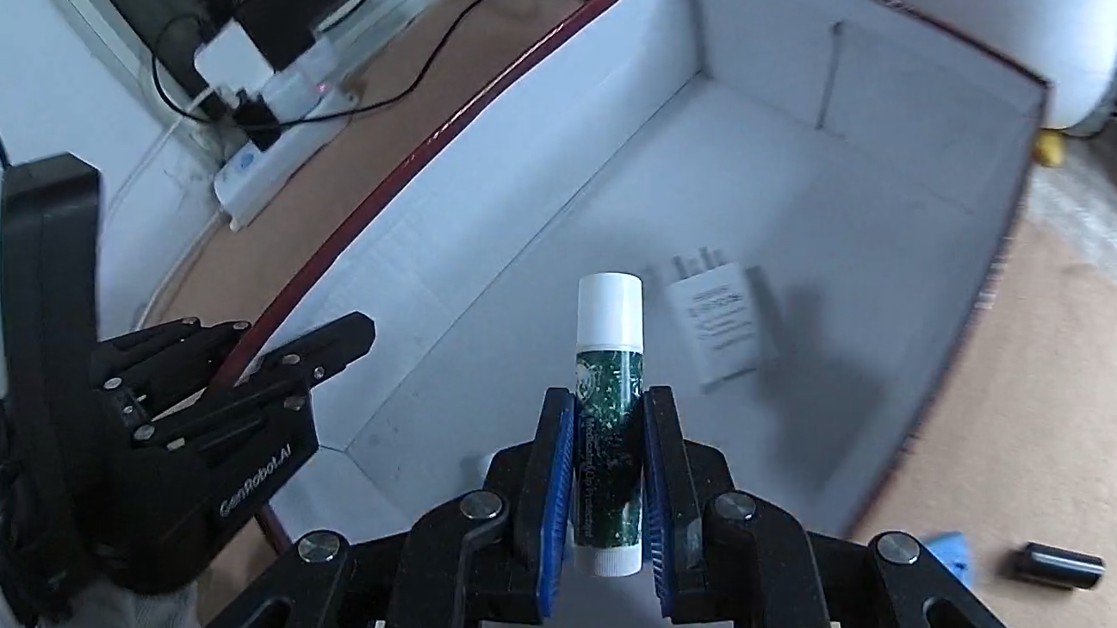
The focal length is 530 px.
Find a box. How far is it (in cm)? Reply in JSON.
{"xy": [778, 30], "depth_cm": 24.3}
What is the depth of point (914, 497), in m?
0.19
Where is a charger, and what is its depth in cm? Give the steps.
Position in the image: (722, 323)
Endpoints: (678, 327), (753, 299)
Size in pixels = √((753 - 678)² + (327 - 299)²) = 80 px
Real size ≈ 3.4 cm
Distance = focal length · real size / size in pixels = 530 · 3.4 / 80 = 22.5 cm
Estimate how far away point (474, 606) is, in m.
0.06
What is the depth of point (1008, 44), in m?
0.21
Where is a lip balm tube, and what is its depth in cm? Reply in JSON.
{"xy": [610, 349], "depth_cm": 11.6}
